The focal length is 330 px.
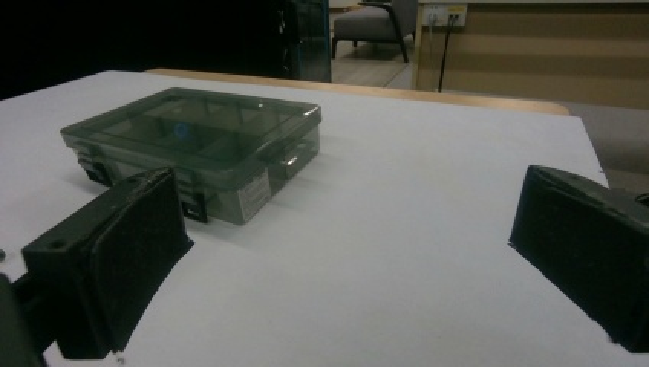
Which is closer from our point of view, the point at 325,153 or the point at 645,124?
the point at 325,153

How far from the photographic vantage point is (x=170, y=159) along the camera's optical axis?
238mm

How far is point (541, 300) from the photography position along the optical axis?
0.173m

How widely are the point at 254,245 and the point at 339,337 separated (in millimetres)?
88

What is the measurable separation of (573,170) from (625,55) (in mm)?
1347

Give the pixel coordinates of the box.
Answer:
[199,141]

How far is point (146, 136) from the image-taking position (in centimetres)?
31.1

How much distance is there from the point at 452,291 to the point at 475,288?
13 millimetres

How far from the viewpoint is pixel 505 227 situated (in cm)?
22.3

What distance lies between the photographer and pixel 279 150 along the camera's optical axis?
0.258 meters

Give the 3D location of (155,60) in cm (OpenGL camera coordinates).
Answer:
(-55.0, 40.2, -108.0)

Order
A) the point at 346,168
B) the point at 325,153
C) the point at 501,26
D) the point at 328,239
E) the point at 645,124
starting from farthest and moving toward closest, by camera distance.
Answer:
the point at 645,124 > the point at 501,26 > the point at 325,153 > the point at 346,168 > the point at 328,239

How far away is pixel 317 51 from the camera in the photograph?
2026 mm

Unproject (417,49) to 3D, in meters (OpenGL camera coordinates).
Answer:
(0.428, 0.614, -1.523)

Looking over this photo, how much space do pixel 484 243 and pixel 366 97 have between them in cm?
30.0

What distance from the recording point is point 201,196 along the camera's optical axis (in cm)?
23.5

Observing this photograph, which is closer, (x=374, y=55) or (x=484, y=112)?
(x=484, y=112)

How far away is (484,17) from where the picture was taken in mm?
1344
